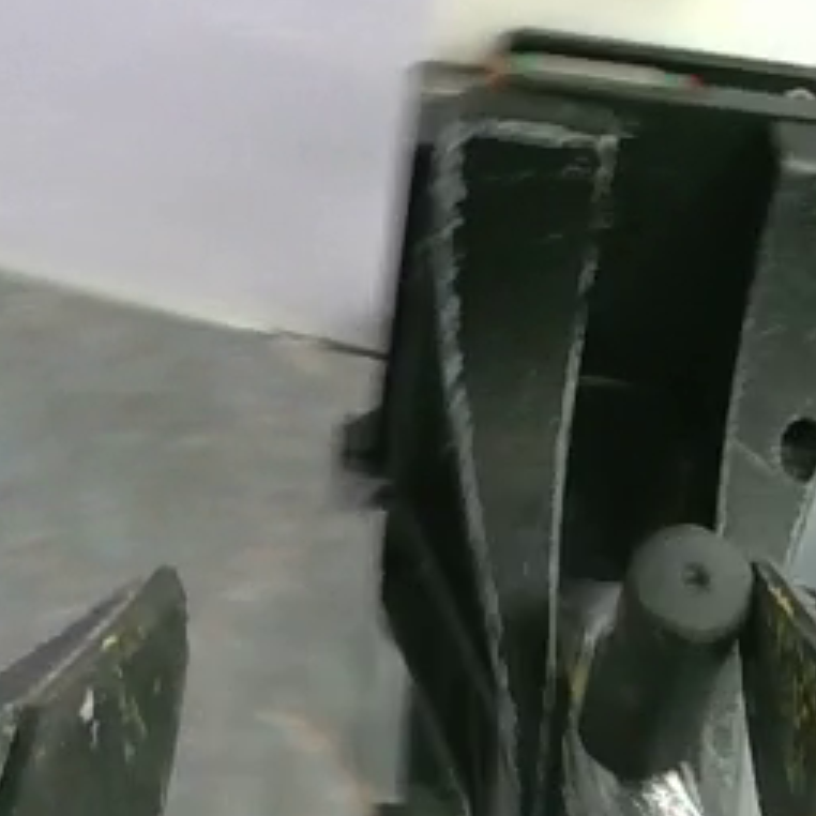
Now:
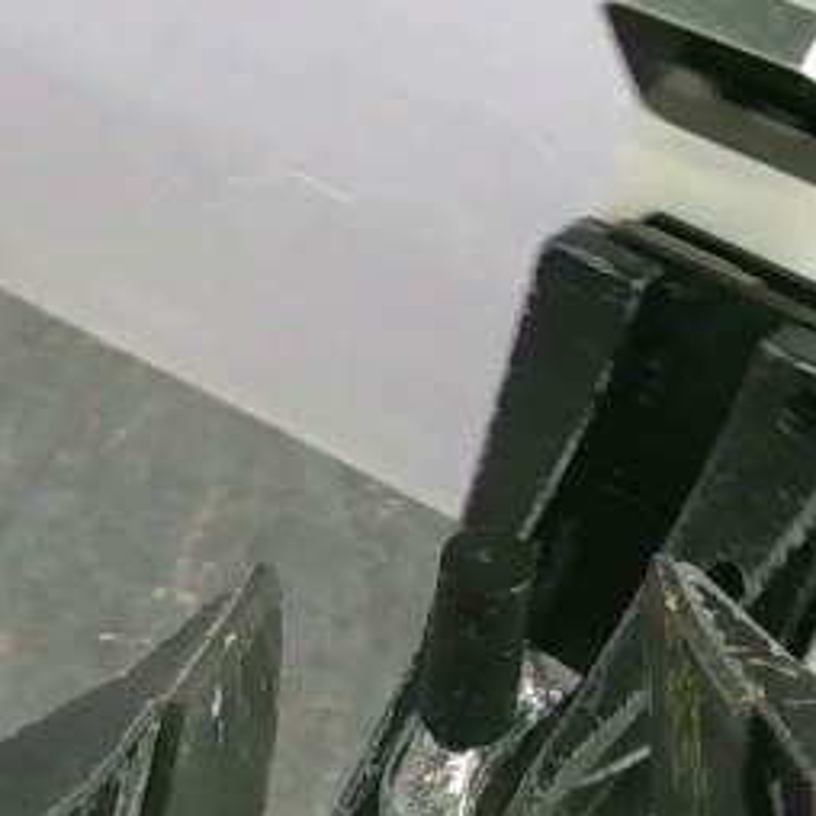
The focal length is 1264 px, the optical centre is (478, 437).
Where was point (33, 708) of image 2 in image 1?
out of view
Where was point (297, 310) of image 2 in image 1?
out of view
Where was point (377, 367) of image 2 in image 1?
out of view
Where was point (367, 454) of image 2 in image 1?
out of view
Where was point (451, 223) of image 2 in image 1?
out of view
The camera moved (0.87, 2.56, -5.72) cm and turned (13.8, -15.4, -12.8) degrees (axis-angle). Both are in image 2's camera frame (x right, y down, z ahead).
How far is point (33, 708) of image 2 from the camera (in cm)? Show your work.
Match in image 1: out of view, so can't triangulate
Depth: about 67.5 cm
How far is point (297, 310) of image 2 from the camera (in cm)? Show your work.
Match in image 1: out of view, so can't triangulate
Depth: about 91.1 cm
